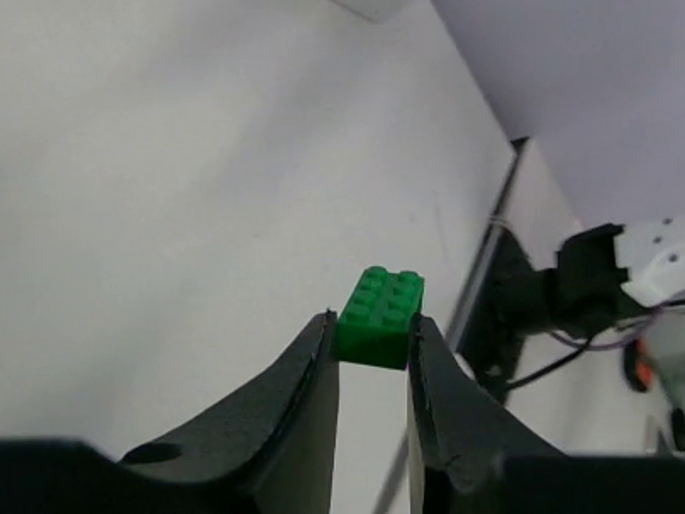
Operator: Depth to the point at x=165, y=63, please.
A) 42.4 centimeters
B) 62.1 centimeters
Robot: A)
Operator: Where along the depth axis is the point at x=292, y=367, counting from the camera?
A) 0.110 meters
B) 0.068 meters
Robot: A)
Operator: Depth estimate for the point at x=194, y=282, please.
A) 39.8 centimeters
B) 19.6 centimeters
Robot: A)
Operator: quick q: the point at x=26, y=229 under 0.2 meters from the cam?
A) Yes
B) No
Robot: B)
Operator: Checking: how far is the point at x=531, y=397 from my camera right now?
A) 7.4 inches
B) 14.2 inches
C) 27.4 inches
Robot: C)
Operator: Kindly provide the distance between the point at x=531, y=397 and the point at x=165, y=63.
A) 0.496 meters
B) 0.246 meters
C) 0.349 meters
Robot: A)
